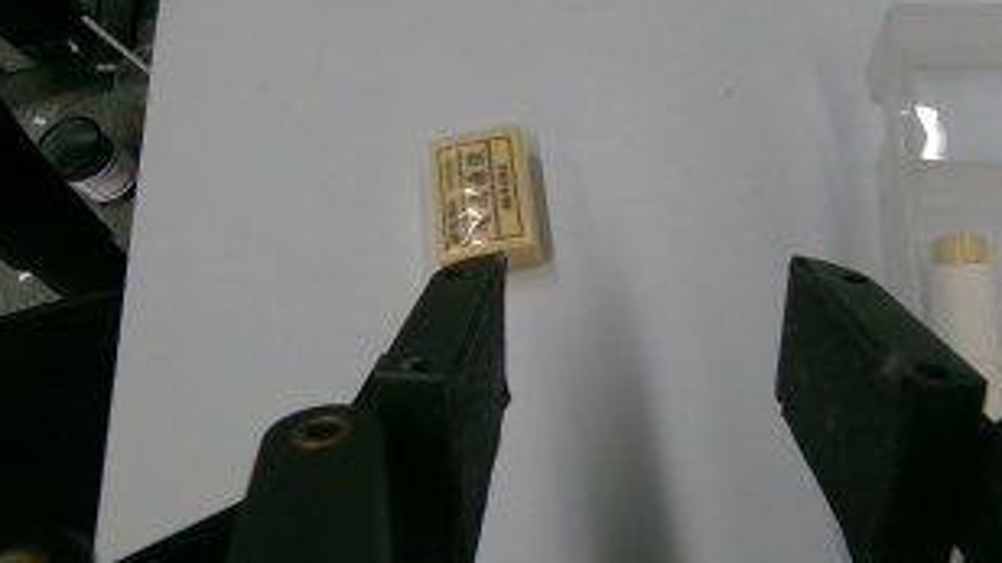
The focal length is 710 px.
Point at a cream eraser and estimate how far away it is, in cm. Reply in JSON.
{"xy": [483, 180], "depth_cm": 16.5}
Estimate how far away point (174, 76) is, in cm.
20.9
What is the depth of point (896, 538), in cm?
6.9
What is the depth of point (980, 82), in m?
0.175
